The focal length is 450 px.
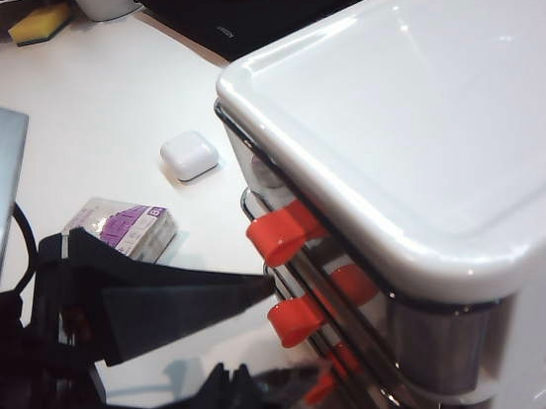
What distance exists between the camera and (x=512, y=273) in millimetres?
86

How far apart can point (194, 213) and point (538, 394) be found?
26.8 cm

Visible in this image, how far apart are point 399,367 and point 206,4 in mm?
651

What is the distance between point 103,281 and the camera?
16.7 centimetres

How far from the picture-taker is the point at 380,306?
118 millimetres

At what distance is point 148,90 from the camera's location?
1.813ft

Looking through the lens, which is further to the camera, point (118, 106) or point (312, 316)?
point (118, 106)

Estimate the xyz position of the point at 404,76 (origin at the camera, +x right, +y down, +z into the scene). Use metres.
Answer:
(0.041, -0.040, 0.142)

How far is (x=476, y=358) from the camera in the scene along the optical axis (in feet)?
0.345

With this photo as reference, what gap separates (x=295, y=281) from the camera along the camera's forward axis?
0.185 meters

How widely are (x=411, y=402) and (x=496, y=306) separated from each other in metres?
0.050

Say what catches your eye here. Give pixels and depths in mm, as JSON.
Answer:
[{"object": "white case", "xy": [190, 155], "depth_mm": 390}]

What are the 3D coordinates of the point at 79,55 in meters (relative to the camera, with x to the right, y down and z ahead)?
(-0.298, -0.229, 0.700)

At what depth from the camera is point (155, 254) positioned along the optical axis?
12.90 inches

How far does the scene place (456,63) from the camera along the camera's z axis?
0.461 feet

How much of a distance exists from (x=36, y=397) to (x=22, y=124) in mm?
85

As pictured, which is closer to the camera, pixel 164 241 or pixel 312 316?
pixel 312 316

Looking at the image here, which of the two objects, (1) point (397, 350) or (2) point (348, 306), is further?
(2) point (348, 306)
